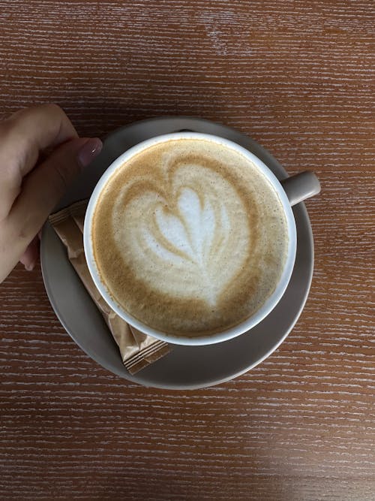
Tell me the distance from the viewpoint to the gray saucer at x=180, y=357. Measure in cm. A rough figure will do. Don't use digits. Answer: thirty-six centimetres
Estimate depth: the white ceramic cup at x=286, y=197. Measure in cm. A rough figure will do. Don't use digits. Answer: thirty-four centimetres
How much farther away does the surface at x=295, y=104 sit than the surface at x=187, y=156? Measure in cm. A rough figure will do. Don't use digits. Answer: six centimetres
